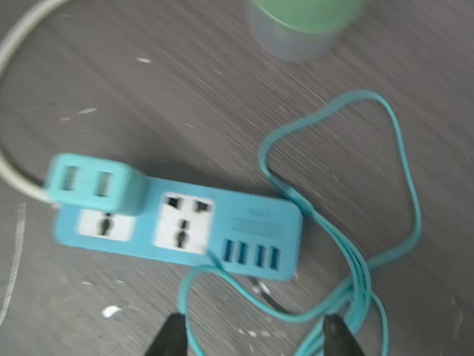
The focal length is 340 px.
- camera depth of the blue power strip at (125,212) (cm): 19.6
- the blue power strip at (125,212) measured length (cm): 14.9
